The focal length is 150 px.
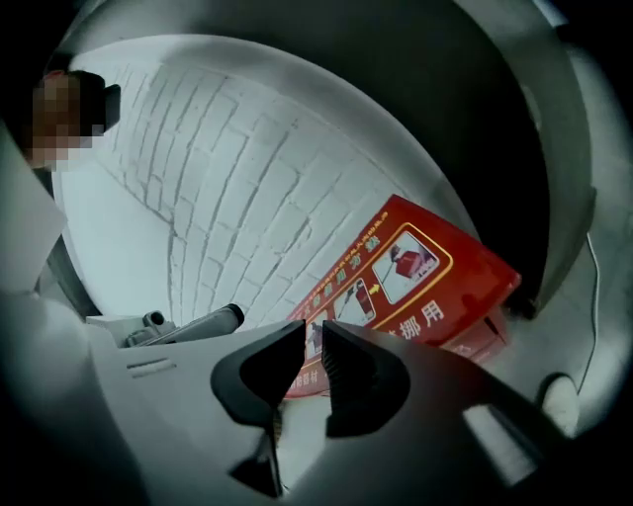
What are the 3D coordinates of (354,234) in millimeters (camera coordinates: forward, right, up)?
(323, 83, 37)

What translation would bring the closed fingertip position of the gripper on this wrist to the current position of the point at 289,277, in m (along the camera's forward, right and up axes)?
(0.273, -0.065, -0.014)

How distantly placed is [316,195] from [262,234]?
0.15 meters

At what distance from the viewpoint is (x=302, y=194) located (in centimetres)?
28.5

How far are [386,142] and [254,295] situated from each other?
49.1 cm

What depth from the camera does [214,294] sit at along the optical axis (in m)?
0.42

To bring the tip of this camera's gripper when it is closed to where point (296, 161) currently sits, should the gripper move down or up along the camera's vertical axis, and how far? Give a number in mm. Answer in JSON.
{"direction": "up", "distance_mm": 222}

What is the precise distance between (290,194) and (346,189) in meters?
0.11

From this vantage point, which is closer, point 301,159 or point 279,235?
point 301,159

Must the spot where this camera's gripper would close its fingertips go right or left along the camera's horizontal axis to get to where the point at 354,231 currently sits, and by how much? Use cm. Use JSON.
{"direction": "right", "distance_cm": 8.9}

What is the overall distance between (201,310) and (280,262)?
1.365 ft

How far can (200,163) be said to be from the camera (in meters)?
0.25

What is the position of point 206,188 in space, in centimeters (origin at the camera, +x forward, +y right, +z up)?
(27.3, -24.6, 14.0)

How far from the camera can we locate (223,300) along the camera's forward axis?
16.92 inches

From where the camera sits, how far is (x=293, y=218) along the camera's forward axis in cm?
30.9

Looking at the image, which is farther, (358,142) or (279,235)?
(279,235)

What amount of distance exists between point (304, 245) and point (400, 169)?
0.834ft

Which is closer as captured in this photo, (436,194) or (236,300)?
(436,194)

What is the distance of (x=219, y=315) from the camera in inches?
4.39

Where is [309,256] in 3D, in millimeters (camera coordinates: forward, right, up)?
(351, -19, -12)

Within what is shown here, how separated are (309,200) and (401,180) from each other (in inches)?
7.40

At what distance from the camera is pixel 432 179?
0.23 metres

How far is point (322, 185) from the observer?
27.6 centimetres

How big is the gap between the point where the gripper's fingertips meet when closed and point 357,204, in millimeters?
254

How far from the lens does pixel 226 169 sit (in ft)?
0.84
